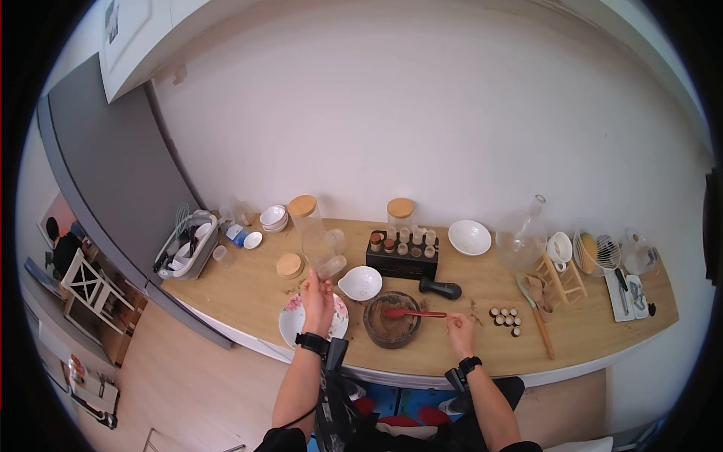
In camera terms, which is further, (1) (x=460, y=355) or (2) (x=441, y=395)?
(2) (x=441, y=395)

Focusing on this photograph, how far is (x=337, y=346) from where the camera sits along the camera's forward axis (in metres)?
0.403

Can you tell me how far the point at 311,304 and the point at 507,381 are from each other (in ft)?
3.567

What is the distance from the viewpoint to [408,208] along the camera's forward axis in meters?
0.723

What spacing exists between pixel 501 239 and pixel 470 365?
1.395 ft

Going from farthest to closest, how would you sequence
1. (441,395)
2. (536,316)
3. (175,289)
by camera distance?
(441,395) > (175,289) > (536,316)

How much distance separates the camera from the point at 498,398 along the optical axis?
0.299m

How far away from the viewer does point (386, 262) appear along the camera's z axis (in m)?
0.675

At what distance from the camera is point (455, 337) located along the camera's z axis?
1.578 ft

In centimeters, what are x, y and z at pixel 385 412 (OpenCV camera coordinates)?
(7.6, 87.3, 83.3)

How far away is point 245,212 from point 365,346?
0.797 m

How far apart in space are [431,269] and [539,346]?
1.414 feet

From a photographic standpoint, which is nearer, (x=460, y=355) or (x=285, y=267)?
(x=460, y=355)

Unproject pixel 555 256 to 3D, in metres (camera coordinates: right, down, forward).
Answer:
(0.607, 0.093, 0.573)

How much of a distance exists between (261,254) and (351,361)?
53.9cm

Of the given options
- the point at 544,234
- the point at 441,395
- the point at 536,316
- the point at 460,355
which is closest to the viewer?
the point at 460,355

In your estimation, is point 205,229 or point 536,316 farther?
point 205,229

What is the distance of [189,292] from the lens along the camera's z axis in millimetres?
717

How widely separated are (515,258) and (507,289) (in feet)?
0.378

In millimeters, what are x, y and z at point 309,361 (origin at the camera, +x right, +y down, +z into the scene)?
(-112, 251, 371)

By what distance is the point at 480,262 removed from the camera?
68.4cm

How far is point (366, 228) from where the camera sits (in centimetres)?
87.3

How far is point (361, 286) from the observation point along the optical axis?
2.204ft
